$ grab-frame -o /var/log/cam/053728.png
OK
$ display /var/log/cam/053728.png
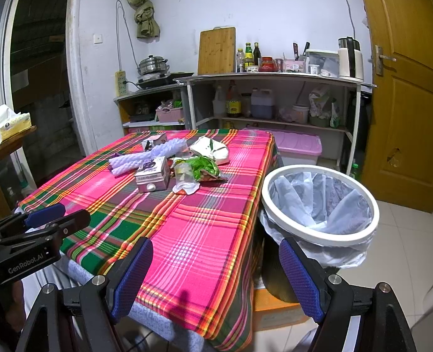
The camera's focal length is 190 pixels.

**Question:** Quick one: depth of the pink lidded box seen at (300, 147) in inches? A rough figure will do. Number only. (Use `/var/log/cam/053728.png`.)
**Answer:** 39

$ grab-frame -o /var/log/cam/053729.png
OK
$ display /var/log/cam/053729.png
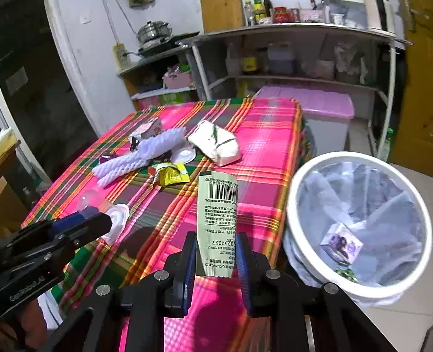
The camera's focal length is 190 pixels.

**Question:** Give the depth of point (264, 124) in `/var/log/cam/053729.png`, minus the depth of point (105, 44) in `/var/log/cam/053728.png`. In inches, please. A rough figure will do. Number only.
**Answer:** -31

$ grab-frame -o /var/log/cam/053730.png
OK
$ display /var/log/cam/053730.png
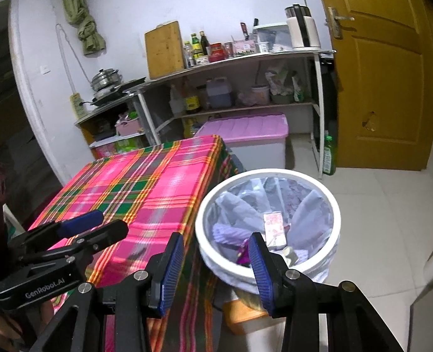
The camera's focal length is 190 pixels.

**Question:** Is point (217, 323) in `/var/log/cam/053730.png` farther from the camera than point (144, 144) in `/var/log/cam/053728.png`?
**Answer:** No.

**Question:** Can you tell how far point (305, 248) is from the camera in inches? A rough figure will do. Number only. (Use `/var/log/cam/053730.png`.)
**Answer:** 13

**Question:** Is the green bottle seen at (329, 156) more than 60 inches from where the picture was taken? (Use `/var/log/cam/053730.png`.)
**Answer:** No.

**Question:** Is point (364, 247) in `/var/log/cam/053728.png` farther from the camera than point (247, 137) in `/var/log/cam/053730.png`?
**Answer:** No.

